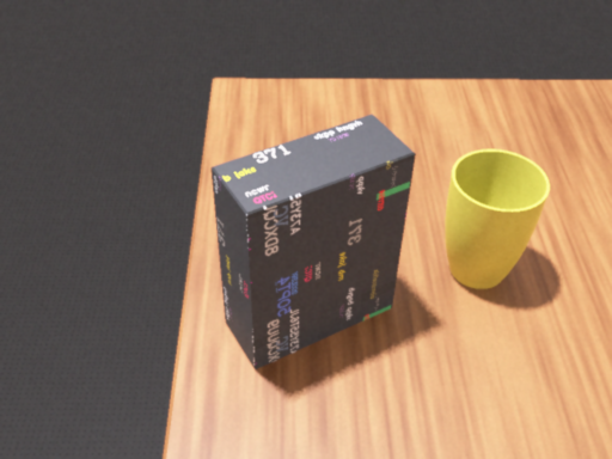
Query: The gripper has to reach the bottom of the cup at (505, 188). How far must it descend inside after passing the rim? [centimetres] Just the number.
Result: 6.2
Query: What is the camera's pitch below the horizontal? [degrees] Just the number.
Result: 44
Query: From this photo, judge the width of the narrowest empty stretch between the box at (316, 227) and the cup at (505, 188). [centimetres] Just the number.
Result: 3.6
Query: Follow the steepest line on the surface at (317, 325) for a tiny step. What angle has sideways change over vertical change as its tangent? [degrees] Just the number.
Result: 0
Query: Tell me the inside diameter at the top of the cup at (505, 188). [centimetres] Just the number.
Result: 4.7
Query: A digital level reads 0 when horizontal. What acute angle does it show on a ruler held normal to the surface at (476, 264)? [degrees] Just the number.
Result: 10
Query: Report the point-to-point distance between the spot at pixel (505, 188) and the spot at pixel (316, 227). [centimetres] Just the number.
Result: 13.8
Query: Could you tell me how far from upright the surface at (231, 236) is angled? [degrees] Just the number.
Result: 0
